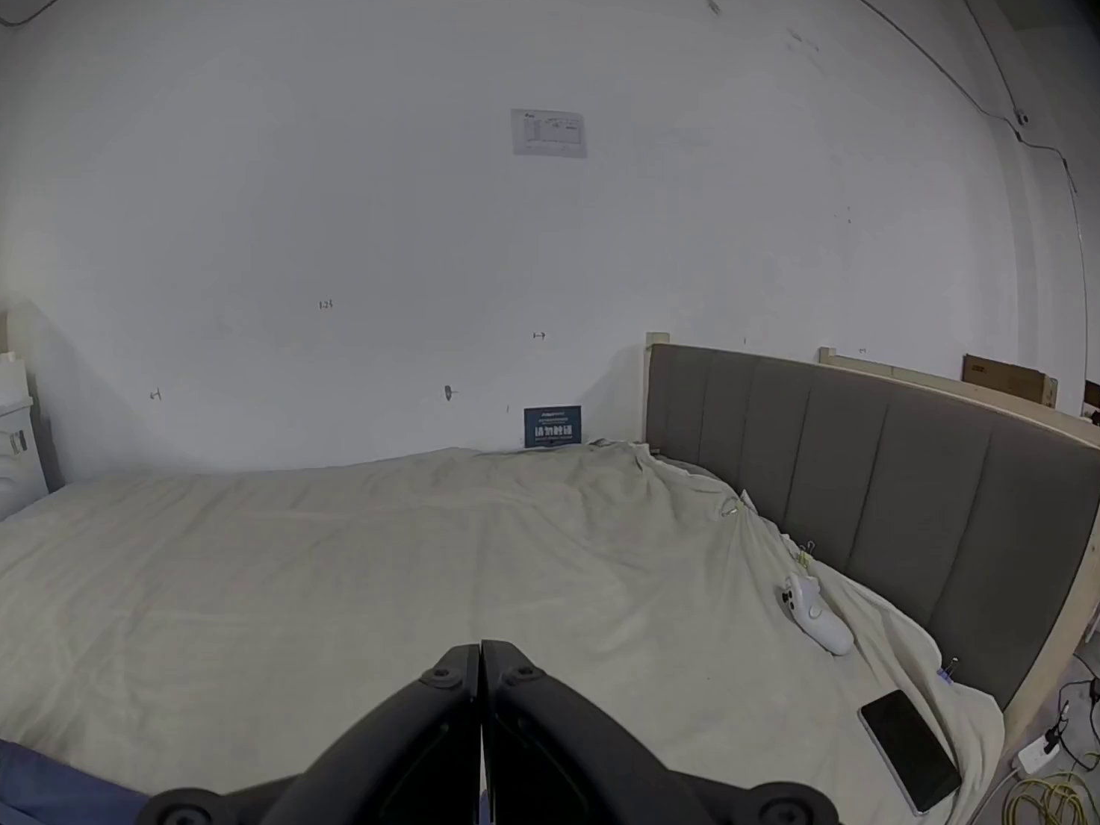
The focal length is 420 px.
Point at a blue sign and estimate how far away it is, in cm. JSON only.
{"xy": [544, 424], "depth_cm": 126.1}
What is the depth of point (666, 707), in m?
0.353
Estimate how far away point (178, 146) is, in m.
0.856
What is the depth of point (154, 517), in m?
0.789
